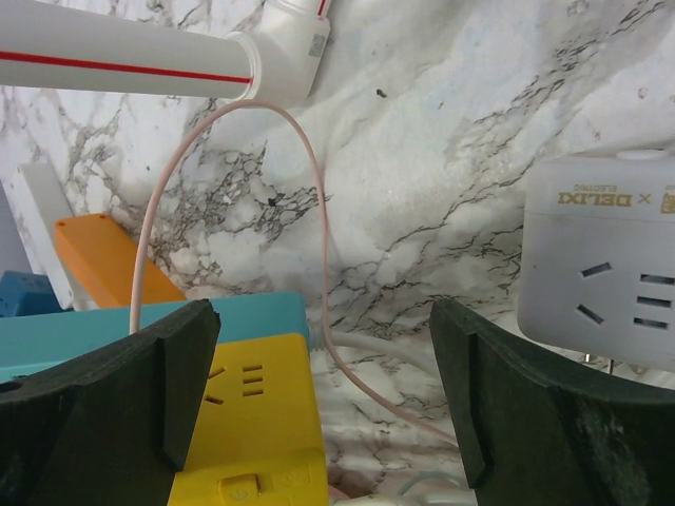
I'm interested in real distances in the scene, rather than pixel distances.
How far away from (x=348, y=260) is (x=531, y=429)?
0.558 ft

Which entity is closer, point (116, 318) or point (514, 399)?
point (514, 399)

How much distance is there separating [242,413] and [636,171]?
141 mm

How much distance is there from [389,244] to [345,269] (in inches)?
1.39

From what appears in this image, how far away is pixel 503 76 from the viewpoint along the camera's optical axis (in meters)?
0.171

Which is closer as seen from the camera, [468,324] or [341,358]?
[468,324]

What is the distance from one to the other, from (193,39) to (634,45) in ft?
0.537

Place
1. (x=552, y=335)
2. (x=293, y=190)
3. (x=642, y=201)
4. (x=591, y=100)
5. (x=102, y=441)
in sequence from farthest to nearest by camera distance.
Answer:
1. (x=293, y=190)
2. (x=591, y=100)
3. (x=552, y=335)
4. (x=642, y=201)
5. (x=102, y=441)

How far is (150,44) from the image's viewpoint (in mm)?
148

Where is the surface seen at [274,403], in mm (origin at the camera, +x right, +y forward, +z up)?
(-23, 146, -52)

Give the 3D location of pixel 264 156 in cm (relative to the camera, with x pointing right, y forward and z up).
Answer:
(-4.8, 26.2, 6.2)

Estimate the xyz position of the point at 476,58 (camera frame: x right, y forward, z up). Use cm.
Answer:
(5.8, 17.5, 8.4)

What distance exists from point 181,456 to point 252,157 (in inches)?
7.65

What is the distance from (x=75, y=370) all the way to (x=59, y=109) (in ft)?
1.445

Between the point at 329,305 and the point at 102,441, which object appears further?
the point at 329,305

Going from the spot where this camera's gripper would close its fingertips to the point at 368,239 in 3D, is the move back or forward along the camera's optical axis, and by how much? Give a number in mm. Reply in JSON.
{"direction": "forward", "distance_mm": 81}

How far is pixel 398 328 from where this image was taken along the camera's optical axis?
0.232 m

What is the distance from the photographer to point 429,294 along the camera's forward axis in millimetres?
215

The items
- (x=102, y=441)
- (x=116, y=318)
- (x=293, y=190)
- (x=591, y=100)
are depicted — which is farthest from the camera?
(x=293, y=190)

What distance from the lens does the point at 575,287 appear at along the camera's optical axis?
12.2 cm

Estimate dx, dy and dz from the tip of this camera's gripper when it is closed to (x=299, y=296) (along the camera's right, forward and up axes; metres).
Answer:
(-0.014, 0.054, -0.001)

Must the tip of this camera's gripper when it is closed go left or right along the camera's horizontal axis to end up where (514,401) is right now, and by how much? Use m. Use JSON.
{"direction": "right", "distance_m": 0.042}

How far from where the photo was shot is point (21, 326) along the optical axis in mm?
185

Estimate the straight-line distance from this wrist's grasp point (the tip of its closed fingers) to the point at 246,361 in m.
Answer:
0.042

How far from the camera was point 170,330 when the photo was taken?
0.112 metres

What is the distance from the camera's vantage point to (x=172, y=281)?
362 mm

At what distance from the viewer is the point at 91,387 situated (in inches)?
2.97
